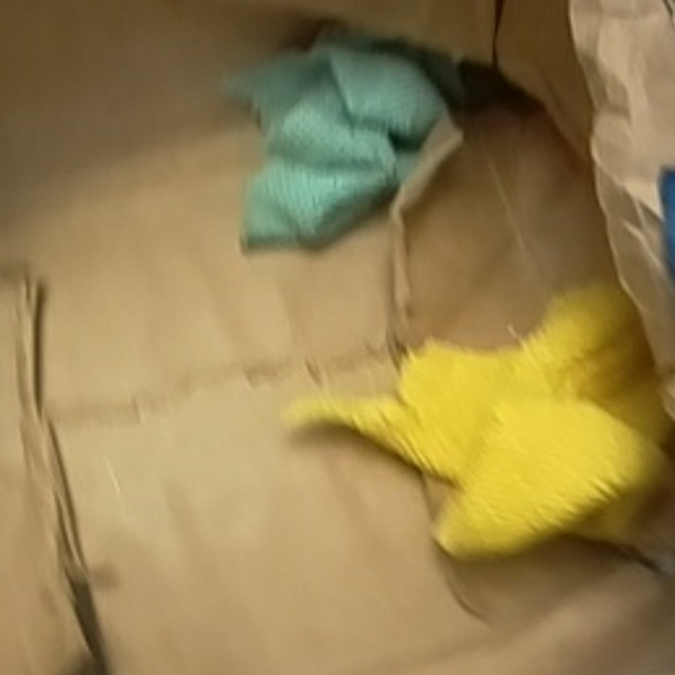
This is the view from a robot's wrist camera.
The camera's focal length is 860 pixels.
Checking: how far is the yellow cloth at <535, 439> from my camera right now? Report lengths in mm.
198 mm
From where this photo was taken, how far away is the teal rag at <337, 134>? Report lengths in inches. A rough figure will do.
9 in
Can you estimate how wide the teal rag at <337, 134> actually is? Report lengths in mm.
48 mm
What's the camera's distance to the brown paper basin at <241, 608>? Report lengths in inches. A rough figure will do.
9 in
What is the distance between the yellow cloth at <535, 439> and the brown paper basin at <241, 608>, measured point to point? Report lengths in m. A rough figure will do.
0.09 m
